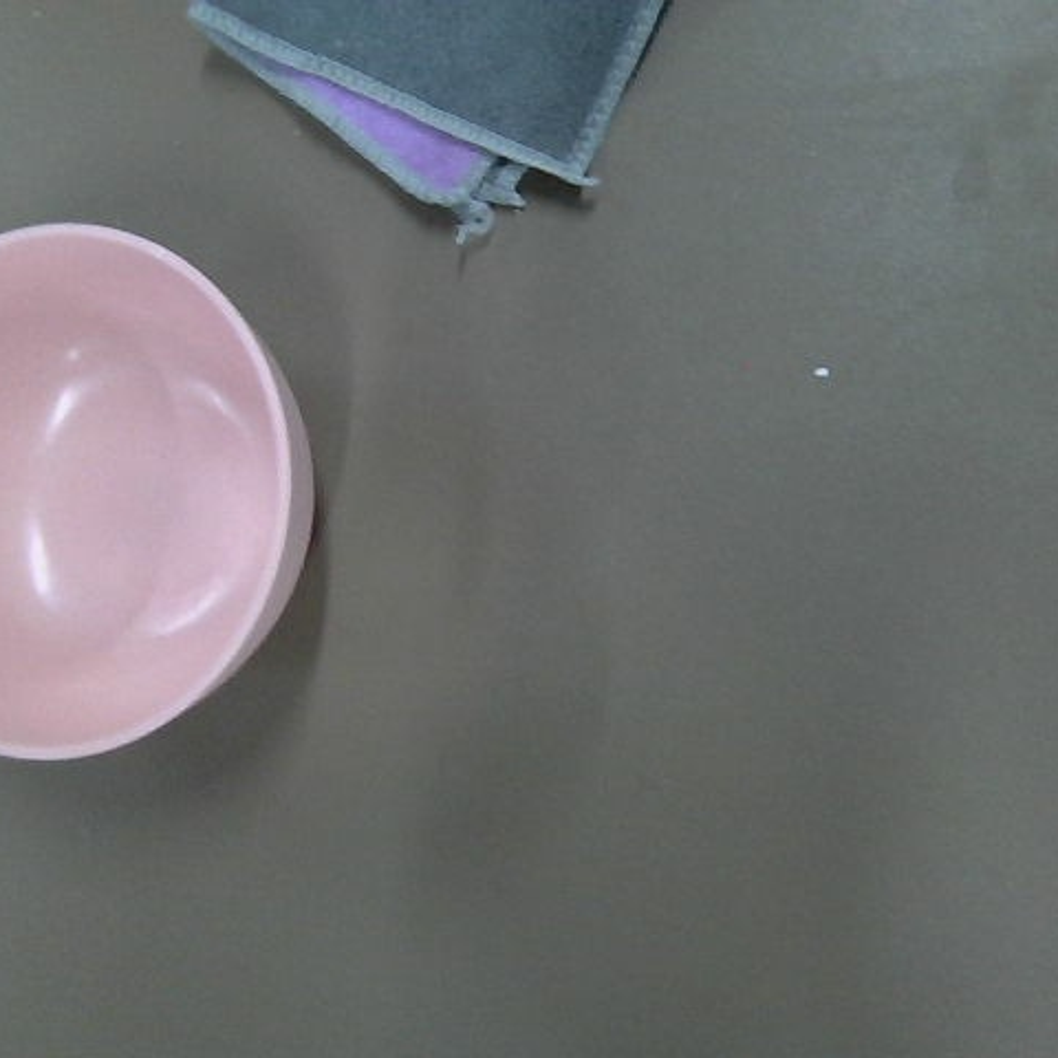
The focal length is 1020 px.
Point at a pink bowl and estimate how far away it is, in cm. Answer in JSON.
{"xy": [78, 483], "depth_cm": 31.9}
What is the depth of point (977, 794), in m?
0.26
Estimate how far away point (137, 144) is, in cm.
32.4
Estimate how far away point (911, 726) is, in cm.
26.3
